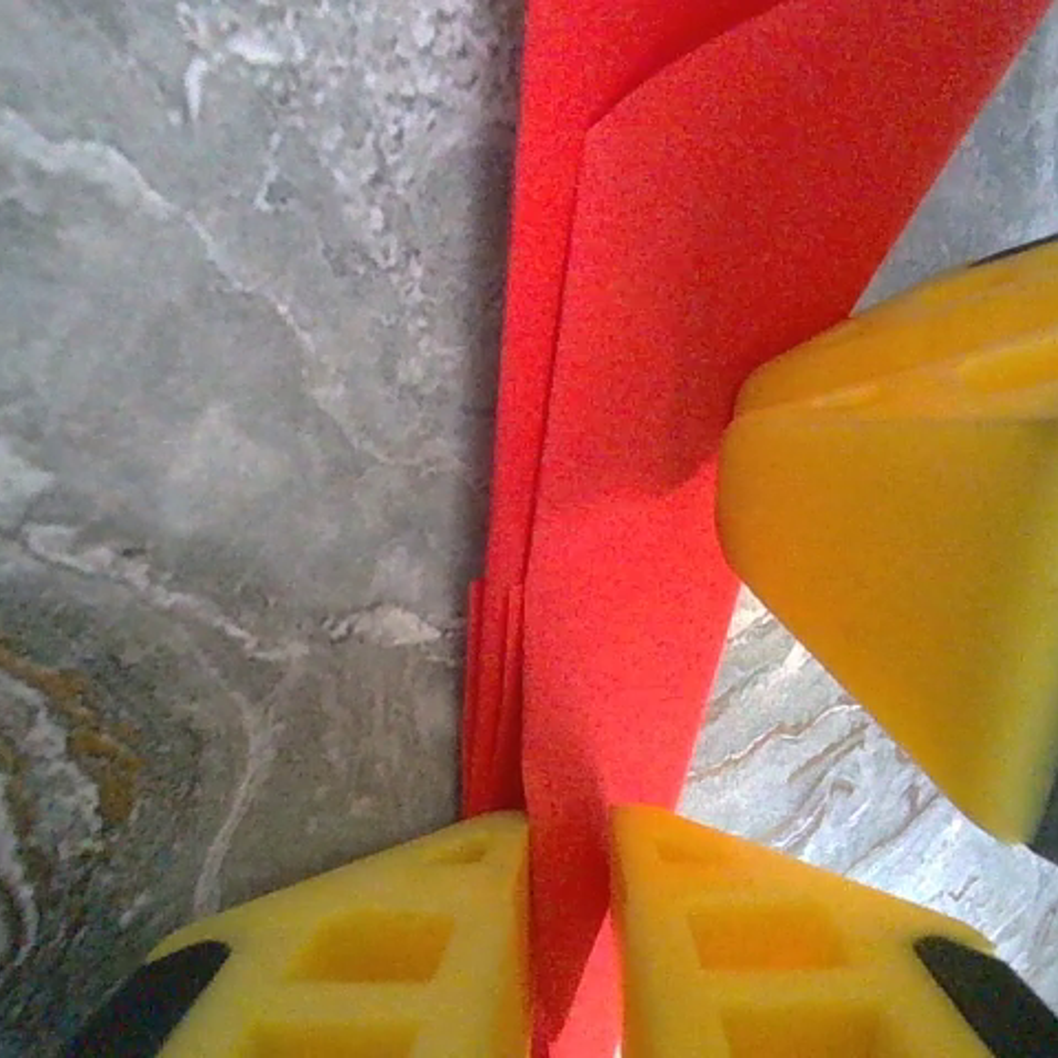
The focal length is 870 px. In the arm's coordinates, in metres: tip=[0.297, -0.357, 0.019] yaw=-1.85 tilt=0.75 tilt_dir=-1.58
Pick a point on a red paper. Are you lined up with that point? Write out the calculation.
Red paper: at (726, 214)
Spot straight below the gripper: (561, 853)
Gap right in the image ≈ 0.020 m
Gap up in the image ≈ 0.066 m
Image right, in the arm's axes = (cos(yaw), sin(yaw)) = (cos(-1.85), sin(-1.85)) = (-0.276, -0.961)
Image up, in the arm's axes = (-sin(yaw), cos(yaw)) = (0.961, -0.276)
Move = gap right × image right + gap up × image up = 0.020 × (-0.276, -0.961) + 0.066 × (0.961, -0.276) = (0.058, -0.037) m
Goal = tip + move = (0.297, -0.357) + (0.058, -0.037) = (0.355, -0.394) m
Distance to move = √(0.058² + (-0.037)²) = 0.069 m
Lined up (within 0.02 m)? 0.069 ≥ 0.02, so no
